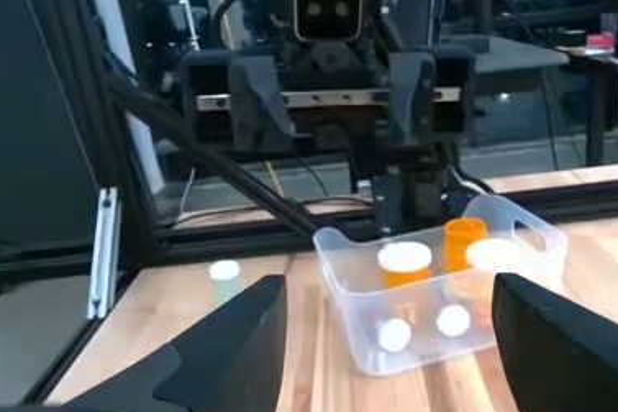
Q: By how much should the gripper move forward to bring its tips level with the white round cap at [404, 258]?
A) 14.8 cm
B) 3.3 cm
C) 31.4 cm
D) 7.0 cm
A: C)
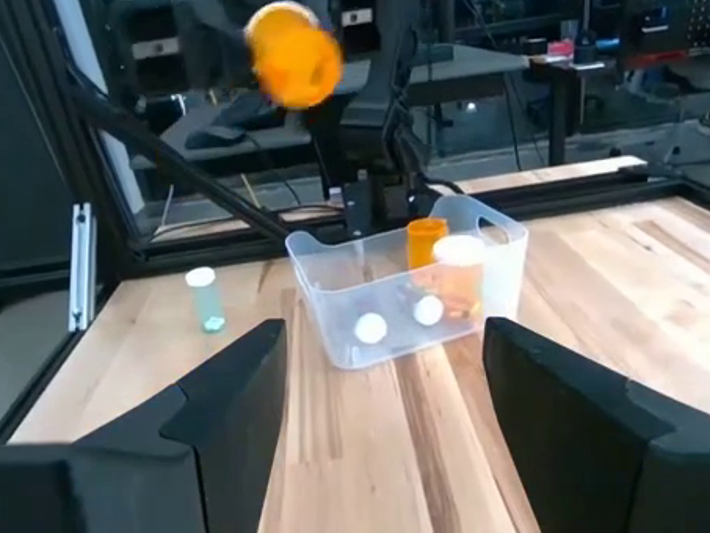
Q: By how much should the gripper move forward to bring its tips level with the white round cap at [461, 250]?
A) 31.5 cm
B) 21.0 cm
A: A)
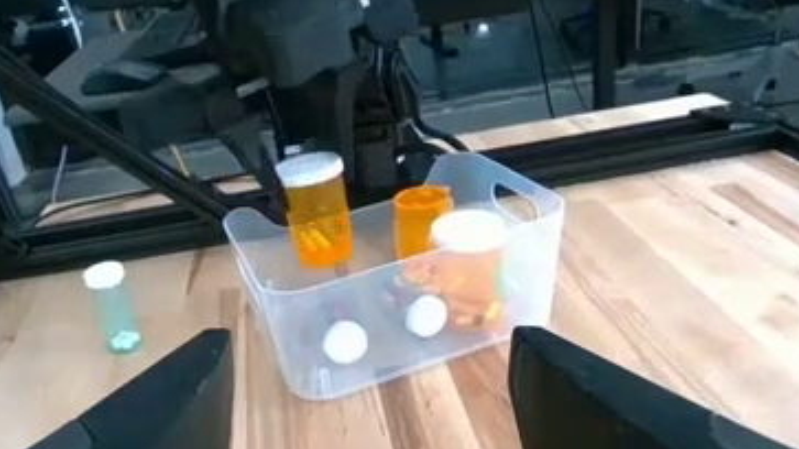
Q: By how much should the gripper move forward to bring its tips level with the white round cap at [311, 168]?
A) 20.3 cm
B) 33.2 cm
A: B)
